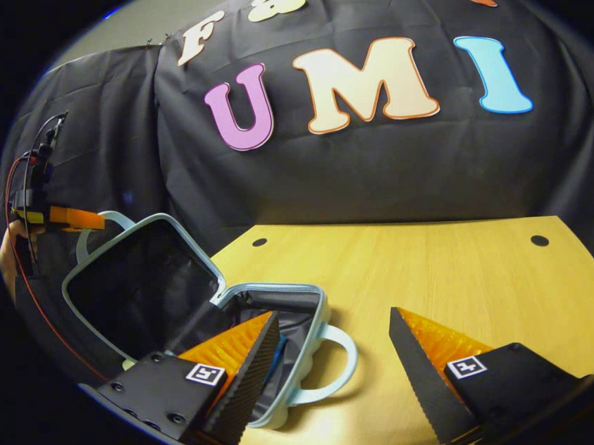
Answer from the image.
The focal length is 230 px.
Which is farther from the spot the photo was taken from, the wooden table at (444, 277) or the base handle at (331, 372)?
The wooden table is further.
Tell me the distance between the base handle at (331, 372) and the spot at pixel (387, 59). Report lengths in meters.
My estimate is 0.837 m.
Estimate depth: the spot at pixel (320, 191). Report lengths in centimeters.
I'd say 72.5 cm.
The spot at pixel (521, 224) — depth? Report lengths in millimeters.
It's roughly 422 mm from the lens.
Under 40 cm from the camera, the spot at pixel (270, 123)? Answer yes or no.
no
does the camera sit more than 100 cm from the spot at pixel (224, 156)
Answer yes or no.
no
